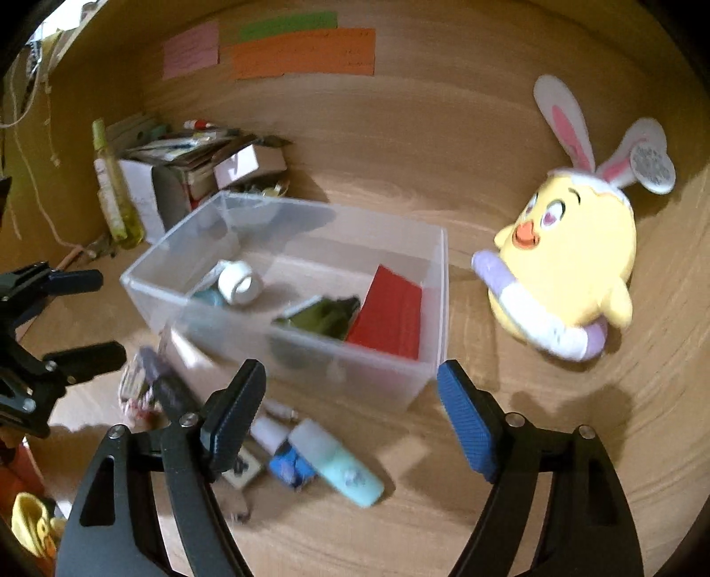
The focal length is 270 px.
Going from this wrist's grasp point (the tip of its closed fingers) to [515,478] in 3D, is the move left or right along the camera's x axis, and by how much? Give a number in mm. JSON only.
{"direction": "right", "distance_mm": 38}

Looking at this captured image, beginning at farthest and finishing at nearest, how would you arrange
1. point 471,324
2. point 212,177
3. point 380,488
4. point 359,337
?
point 212,177
point 471,324
point 359,337
point 380,488

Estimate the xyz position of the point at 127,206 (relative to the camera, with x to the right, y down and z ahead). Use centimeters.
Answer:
(-33.3, -13.2, 29.1)

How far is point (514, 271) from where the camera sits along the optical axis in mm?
201

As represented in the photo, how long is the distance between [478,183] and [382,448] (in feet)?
0.962

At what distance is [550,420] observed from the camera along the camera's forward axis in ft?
0.589

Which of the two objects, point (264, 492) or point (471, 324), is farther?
point (471, 324)

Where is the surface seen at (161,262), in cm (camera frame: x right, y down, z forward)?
(-17.8, -3.0, 21.3)

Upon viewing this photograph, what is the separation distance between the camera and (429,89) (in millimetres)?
229

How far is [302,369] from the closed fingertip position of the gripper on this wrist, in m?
0.063

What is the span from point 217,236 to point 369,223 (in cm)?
17.9

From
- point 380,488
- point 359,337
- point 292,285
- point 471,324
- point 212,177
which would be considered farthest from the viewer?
point 212,177

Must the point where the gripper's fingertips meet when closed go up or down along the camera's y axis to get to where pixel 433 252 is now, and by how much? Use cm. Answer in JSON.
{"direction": "up", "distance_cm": 7.9}

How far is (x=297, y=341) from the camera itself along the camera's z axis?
15.3cm

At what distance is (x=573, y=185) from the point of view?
0.520 feet

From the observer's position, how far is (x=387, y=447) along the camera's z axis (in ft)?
0.568

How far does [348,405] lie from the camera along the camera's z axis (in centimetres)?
19.7

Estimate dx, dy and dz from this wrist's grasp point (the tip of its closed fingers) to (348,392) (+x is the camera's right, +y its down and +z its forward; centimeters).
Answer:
(-0.3, 3.4, 6.1)

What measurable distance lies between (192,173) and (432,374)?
34.9 cm

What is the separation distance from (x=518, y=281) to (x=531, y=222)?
60 mm

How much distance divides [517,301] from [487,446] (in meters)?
0.153

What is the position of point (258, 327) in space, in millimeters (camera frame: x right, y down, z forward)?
(-55, 20, 155)

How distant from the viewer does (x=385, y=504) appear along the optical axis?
142 mm

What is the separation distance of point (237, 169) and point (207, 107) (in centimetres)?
16.4

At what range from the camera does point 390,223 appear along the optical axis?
256 mm

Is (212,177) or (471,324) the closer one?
(471,324)

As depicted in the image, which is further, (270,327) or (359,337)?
(359,337)
